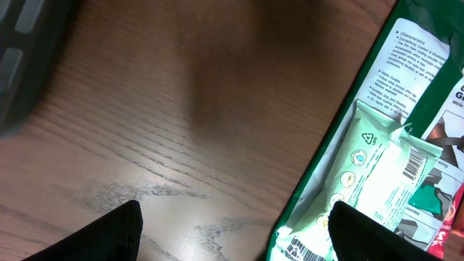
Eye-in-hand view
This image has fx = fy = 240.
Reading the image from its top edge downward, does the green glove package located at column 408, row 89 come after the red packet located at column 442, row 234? No
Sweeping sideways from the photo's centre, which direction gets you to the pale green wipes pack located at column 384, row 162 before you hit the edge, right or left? Right
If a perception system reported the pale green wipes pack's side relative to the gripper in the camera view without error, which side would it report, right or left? Right
